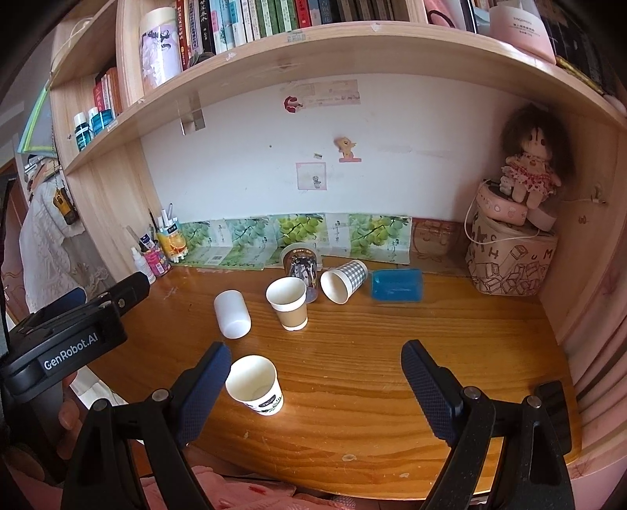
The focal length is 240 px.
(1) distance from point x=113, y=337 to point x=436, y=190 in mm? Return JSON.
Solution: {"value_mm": 588}
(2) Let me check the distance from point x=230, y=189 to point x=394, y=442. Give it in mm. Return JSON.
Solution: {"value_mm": 677}
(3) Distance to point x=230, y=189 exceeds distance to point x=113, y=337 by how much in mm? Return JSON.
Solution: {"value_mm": 526}
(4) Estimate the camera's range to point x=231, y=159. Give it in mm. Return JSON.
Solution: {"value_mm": 547}
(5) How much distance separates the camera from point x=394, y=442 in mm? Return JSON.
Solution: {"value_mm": 268}
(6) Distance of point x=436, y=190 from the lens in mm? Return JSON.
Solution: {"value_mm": 481}
